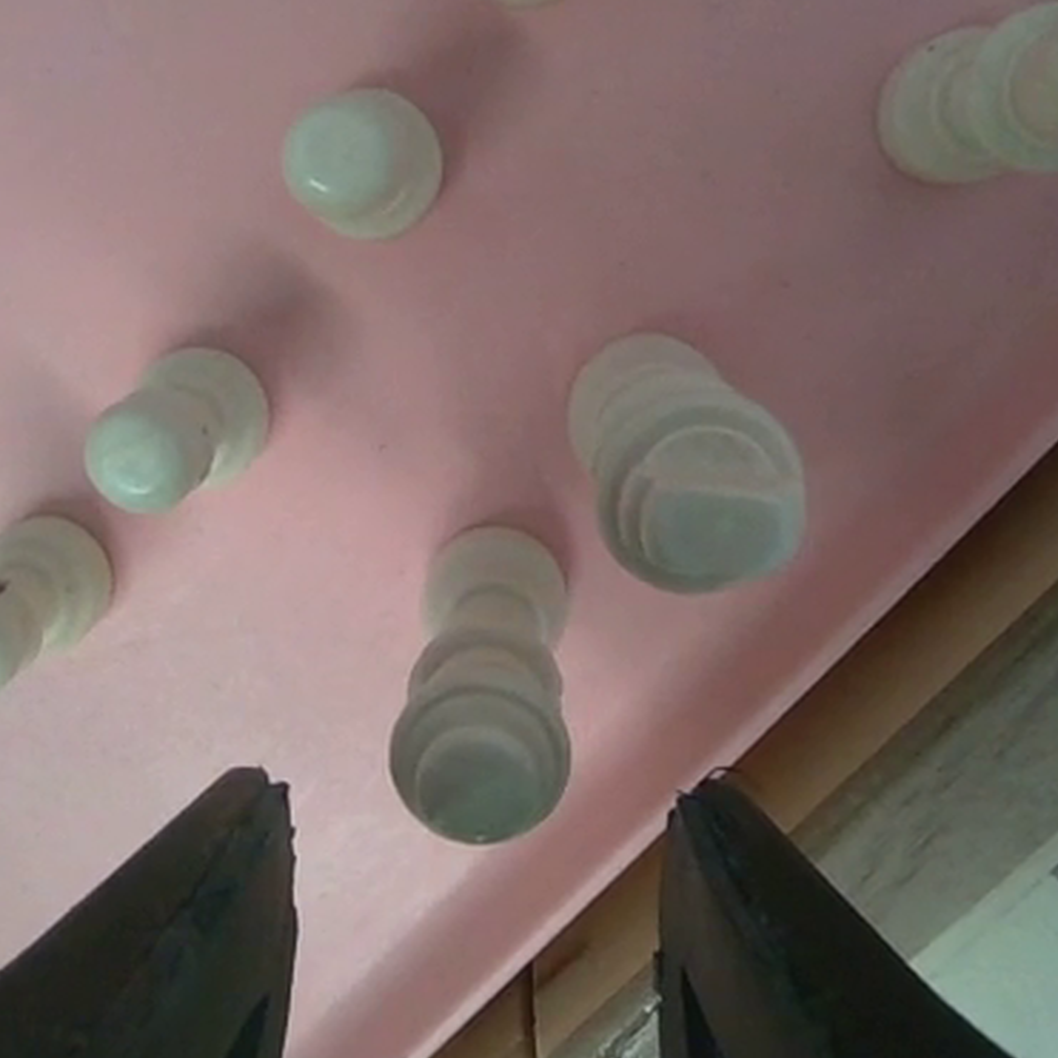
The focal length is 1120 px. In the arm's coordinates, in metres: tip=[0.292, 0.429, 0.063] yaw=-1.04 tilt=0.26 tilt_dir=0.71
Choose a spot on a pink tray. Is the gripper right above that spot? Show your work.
Pink tray: at (69, 1)
Where the gripper would land: (487, 839)
Gap right in the image ≈ -0.050 m
Gap up in the image ≈ 0.077 m
Image right, in the arm's axes = (cos(yaw), sin(yaw)) = (cos(-1.04), sin(-1.04)) = (0.506, -0.862)
Image up, in the arm's axes = (-sin(yaw), cos(yaw)) = (0.862, 0.506)
Move = gap right · image right + gap up · image up = -0.050 · (0.506, -0.862) + 0.077 · (0.862, 0.506) = (0.041, 0.082) m
Goal = tip + move = (0.292, 0.429) + (0.041, 0.082) = (0.333, 0.511) m
Distance to move = √(0.041² + 0.082²) = 0.092 m
Lined up (within 0.02 m)? 0.092 ≥ 0.02, so no
